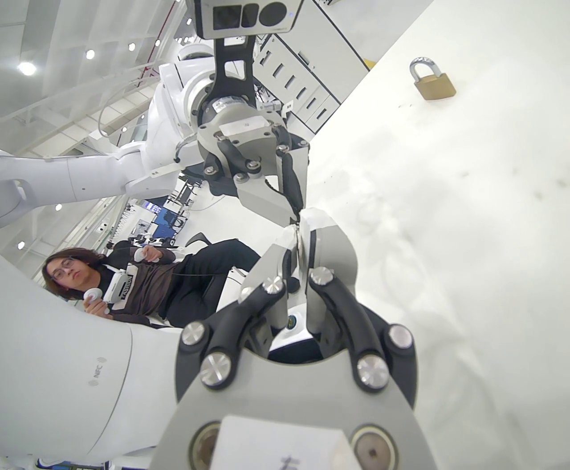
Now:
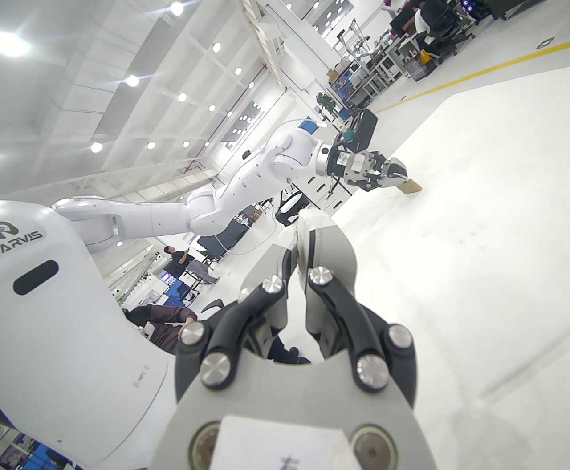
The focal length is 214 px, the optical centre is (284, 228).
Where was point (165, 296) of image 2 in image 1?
[155, 225]
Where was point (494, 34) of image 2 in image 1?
out of view
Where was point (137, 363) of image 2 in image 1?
[92, 355]
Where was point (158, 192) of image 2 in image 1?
[114, 114]
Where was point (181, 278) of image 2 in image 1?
[165, 206]
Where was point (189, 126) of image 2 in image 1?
[134, 20]
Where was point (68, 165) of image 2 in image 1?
[3, 98]
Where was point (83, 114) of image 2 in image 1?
[2, 31]
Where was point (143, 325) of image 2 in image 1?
[128, 267]
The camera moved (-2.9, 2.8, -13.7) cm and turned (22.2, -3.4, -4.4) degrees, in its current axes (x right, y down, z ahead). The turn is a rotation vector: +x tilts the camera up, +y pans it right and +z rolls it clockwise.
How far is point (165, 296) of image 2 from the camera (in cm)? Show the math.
Same point in image 1: (155, 225)
Lens distortion: small
Corrected for the turn = (155, 225) rotated by (-22.2, 3.4, 4.4) degrees = (162, 300)
Shift in y = 300 - 296 = 4 px, too small to triangulate
Depth ≈ 483.6 cm
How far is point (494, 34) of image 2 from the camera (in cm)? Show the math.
Same point in image 1: out of view, so can't triangulate
Depth ≈ 263.9 cm
